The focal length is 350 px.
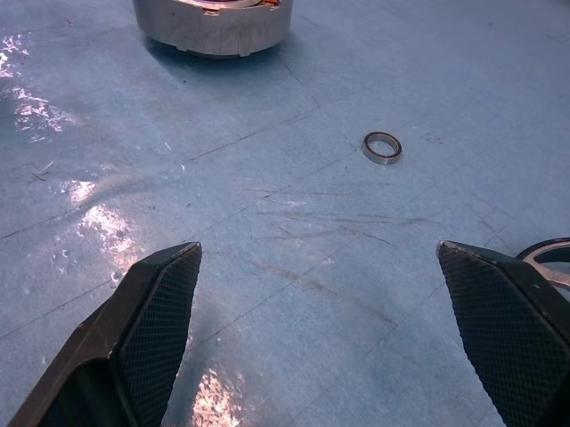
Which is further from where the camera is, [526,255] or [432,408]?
[526,255]

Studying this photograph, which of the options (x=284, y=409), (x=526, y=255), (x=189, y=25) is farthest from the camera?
(x=189, y=25)

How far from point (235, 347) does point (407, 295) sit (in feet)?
0.221

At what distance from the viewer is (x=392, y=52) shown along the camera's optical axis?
0.820ft

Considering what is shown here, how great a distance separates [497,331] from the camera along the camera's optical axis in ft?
0.248

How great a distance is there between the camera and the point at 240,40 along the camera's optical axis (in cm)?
19.6

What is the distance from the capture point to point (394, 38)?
26.3cm

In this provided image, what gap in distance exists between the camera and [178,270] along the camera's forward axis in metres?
0.085

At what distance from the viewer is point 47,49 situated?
0.200 m

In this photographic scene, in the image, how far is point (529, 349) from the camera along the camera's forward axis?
66 millimetres

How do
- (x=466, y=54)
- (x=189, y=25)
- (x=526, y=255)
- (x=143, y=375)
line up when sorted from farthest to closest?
(x=466, y=54) → (x=189, y=25) → (x=526, y=255) → (x=143, y=375)

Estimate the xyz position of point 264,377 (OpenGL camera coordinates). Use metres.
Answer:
(-0.005, -0.052, -0.111)

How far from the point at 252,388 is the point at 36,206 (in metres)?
0.109

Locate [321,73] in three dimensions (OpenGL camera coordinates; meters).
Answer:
(0.026, 0.088, -0.220)

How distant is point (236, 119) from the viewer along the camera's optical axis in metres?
0.183

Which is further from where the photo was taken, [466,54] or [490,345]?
[466,54]

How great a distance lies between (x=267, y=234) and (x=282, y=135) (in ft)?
0.200

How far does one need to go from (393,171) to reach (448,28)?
191mm

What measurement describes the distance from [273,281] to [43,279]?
0.265 feet

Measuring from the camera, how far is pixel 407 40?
0.264 meters

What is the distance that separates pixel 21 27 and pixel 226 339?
0.226 m

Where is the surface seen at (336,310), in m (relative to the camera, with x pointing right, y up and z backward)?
(0.020, -0.035, -0.128)
